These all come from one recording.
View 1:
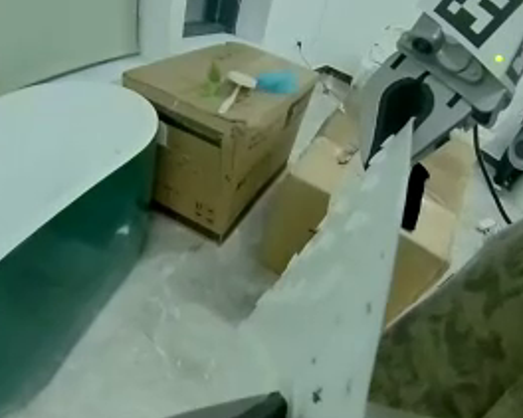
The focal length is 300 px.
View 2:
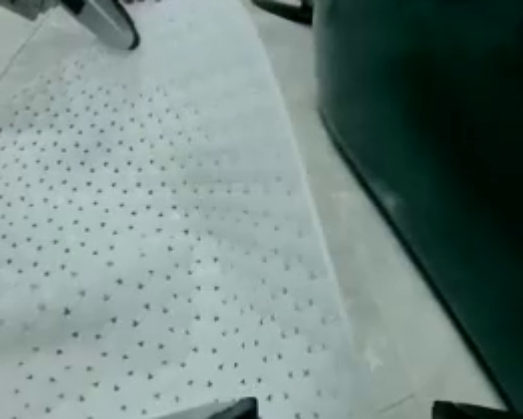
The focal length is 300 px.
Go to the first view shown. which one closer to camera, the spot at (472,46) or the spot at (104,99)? the spot at (472,46)
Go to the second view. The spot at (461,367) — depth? 234 millimetres
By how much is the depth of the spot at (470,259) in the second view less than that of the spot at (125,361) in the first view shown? 622 millimetres
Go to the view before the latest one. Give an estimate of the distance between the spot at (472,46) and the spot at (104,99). 1065 millimetres
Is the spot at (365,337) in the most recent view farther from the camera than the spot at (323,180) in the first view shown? no
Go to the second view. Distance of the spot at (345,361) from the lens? 222 millimetres
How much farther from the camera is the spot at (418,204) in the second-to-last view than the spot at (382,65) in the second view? 695 millimetres
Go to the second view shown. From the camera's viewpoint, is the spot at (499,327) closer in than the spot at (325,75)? yes
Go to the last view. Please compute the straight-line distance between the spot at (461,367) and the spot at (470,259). 117 millimetres
